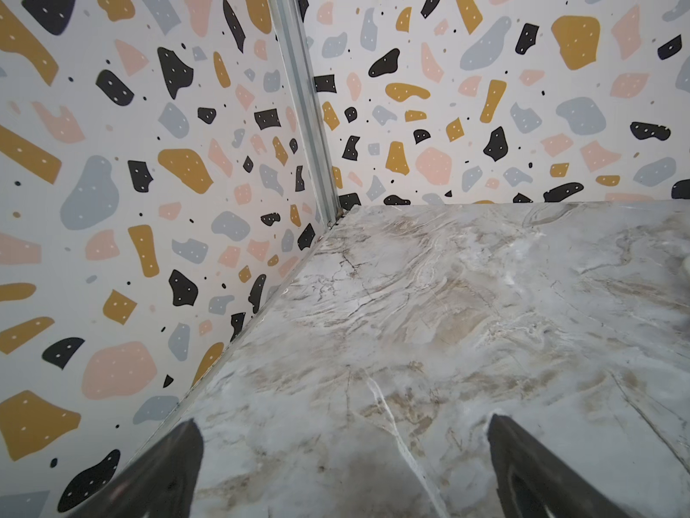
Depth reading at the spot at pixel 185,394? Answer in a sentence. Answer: The z-distance from the camera to the spot at pixel 185,394 is 32.9 cm.
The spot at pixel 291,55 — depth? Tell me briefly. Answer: The spot at pixel 291,55 sits 45.3 cm from the camera.
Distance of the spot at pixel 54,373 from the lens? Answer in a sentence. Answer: From the lens, the spot at pixel 54,373 is about 23.1 cm away.
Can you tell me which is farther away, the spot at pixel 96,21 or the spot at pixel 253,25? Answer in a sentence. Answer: Between the spot at pixel 96,21 and the spot at pixel 253,25, the one lying at greater depth is the spot at pixel 253,25.
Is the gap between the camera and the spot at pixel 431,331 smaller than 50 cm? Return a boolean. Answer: True
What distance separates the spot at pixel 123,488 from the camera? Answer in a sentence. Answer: Along the camera's viewing axis, the spot at pixel 123,488 is 6.5 cm out.
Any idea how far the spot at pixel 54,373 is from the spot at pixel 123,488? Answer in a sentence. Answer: The spot at pixel 54,373 and the spot at pixel 123,488 are 25.1 cm apart.
